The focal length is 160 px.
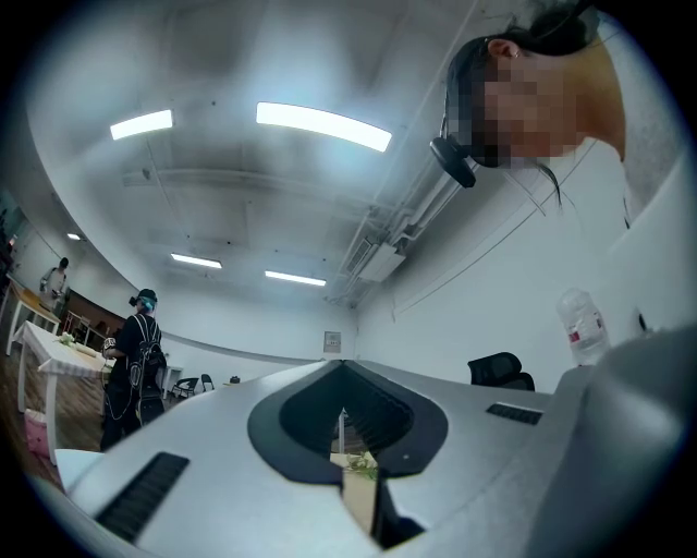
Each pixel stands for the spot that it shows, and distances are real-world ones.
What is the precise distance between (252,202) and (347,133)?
2043 mm

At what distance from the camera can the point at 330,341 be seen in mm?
4452

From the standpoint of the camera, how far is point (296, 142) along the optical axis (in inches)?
69.13

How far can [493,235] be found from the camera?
1.43 metres

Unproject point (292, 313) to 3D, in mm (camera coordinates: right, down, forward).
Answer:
(-1564, 957, 4396)

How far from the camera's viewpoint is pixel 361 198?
235.9 centimetres

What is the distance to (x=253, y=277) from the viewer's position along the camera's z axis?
3984 millimetres

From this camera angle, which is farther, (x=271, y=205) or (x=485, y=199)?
(x=271, y=205)

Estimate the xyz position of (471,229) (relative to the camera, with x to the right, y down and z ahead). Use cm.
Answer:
(153.9, -62.6, 173.5)

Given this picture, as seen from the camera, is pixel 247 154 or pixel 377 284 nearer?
pixel 247 154

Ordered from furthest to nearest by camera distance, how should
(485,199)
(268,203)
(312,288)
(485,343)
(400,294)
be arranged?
(312,288) → (400,294) → (268,203) → (485,199) → (485,343)

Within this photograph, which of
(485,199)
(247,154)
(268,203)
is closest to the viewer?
(485,199)

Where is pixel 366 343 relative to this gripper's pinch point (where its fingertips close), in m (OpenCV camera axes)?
(0.457, 1.622, 3.947)

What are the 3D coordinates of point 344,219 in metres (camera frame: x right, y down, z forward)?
(-0.068, -1.070, 2.842)

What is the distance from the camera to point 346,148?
1.87 m

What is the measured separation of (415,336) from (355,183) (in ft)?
8.48

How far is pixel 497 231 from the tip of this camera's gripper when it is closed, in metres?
2.13

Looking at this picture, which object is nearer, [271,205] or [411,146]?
[411,146]

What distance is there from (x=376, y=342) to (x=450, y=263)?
2.42m

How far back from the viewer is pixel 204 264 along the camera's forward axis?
2648 mm

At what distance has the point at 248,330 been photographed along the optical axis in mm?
3771

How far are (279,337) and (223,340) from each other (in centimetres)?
145.2

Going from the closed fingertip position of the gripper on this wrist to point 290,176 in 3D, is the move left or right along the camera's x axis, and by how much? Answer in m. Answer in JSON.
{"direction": "left", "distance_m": 0.885}

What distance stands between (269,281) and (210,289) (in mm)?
1752

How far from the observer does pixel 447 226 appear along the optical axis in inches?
84.07

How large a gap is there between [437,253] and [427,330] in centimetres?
117.1

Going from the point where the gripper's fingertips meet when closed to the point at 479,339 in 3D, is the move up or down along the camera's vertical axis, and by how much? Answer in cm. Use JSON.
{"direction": "down", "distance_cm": 60.4}
